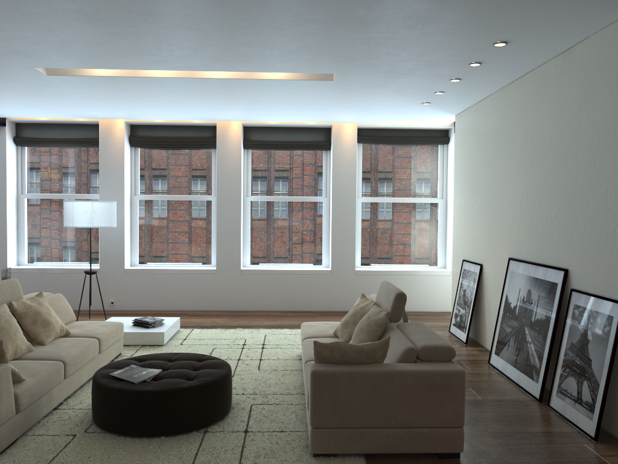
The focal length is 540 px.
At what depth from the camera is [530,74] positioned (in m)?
5.24

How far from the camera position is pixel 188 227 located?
29.1 ft

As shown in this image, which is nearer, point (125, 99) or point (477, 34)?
point (477, 34)

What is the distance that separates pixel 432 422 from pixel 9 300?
12.4ft

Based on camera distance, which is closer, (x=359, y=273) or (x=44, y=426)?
(x=44, y=426)

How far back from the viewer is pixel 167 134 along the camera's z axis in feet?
28.7

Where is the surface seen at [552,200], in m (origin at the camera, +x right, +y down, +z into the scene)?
(2.18, -0.28, 4.79)

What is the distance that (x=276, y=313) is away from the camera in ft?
27.8

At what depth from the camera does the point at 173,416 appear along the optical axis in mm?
3714

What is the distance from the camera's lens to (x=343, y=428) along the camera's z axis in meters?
3.43

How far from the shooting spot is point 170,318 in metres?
7.06

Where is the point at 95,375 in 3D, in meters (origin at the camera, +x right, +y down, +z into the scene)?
(-1.60, 1.07, 4.01)

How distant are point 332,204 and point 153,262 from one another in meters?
3.12

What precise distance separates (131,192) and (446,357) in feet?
21.7

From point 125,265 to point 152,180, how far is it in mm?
1462

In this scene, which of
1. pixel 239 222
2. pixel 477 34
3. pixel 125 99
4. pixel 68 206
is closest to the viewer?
pixel 477 34

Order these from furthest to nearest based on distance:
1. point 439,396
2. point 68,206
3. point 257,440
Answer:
point 68,206
point 257,440
point 439,396

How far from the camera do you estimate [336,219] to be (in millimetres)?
8603

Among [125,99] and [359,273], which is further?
[359,273]

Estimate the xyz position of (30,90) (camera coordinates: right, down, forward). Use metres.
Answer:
(-3.30, -1.67, 6.33)

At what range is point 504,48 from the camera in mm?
4545

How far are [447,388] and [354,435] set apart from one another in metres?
0.67

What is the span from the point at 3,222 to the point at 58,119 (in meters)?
1.82
